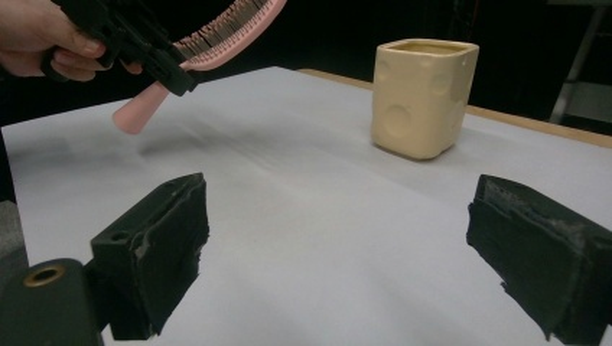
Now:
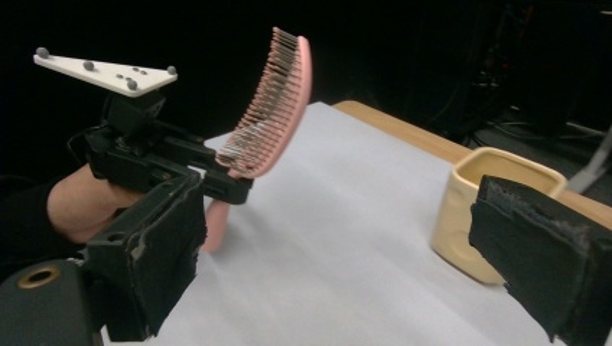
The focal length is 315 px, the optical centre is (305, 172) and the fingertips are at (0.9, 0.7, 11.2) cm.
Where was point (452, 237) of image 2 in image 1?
[387, 115]
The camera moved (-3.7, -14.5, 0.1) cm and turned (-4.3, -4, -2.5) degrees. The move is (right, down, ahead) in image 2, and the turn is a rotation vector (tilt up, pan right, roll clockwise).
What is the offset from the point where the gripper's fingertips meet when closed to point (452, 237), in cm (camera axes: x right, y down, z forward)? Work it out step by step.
Match in image 1: (387, 115)
Lens distortion: small
With the camera's turn undone = (387, 115) rotated by (4.3, 4, 2.5) degrees = (416, 93)
Disparity in y = 93 - 237 = -144 px
Pixels from centre = 93 - 172 = -79 px
Depth = (focal length * move down - pixels from centre * move ahead) / disparity = (315 * (-14.5) - (-79) * 0.1) / (-144) = (-4567.5 - (-7.9)) / (-144) = -4559.6 / (-144) = 31.7 cm
Right of the camera = (x - centre x) * depth / focal length = (452 - 305) * 31.7 / 315 = 14.8 cm
Down from the camera = (y - centre y) * depth / focal length = (237 - 172) * 31.7 / 315 = 6.5 cm
Offset = (right, down, depth) - fingertips = (14.8, 6.5, 31.7) - (0.9, 0.7, 11.2) = (13.9, 5.8, 20.5) cm
Between the fingers? no
